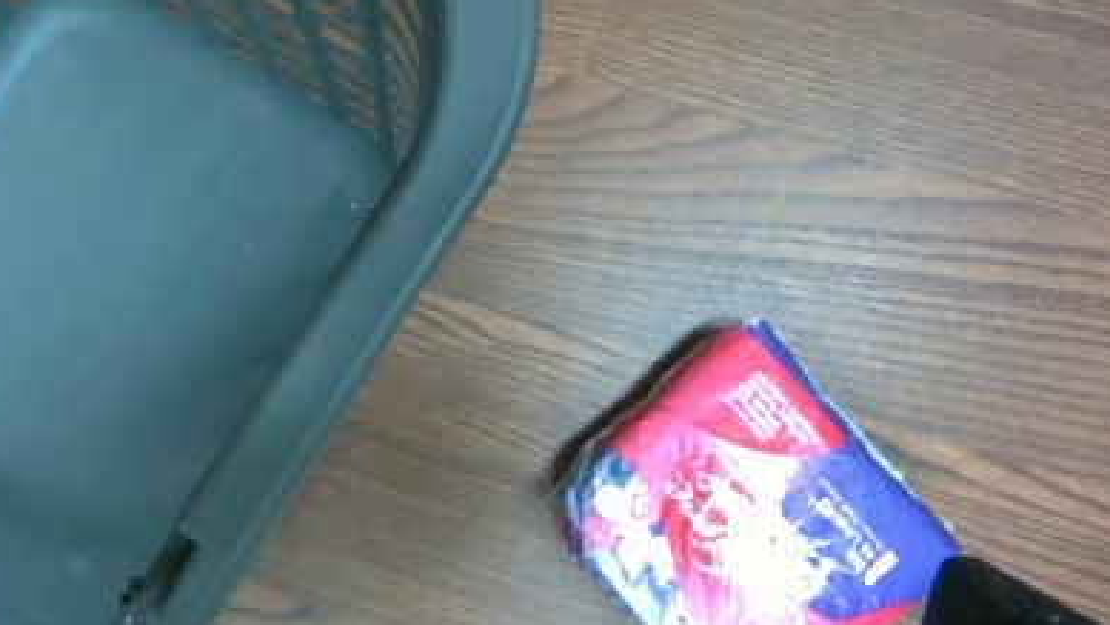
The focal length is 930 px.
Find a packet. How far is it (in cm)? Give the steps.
Pixel: (757, 537)
Opposite edges: (640, 621), (857, 432)
Span in pixels = sqrt((857 - 640)^2 + (621 - 432)^2) = 288 px
Physical span ≈ 12.0 cm
Depth = focal length * physical span / span in pixels = 930 * 12.0 / 288 = 38.8 cm
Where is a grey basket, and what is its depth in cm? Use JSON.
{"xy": [24, 49], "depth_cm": 45.7}
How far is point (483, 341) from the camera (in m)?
0.455
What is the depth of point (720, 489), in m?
0.379
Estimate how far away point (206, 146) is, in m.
0.451
